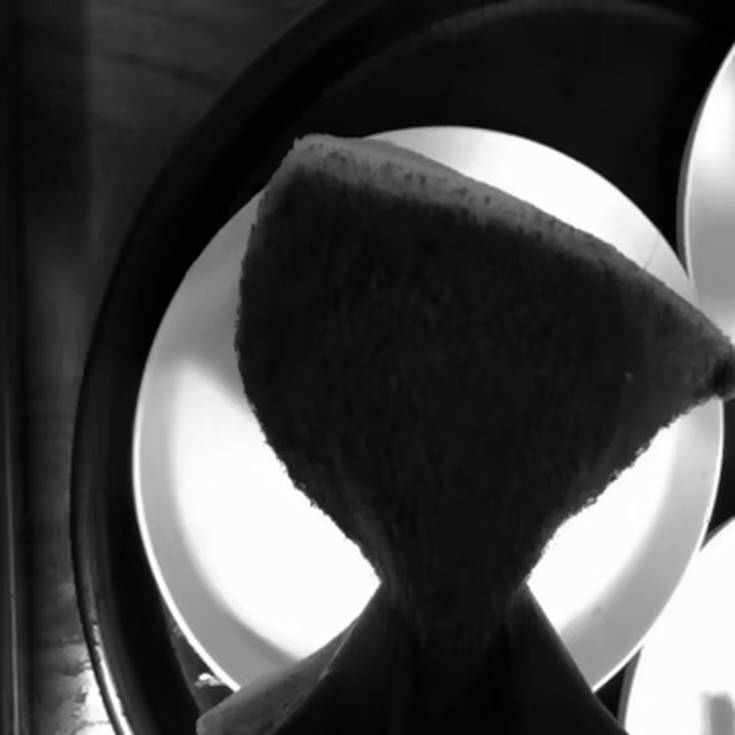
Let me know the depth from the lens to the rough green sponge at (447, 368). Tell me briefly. Close to 7.6 centimeters.
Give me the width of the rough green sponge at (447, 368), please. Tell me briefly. About 5.3 centimeters.
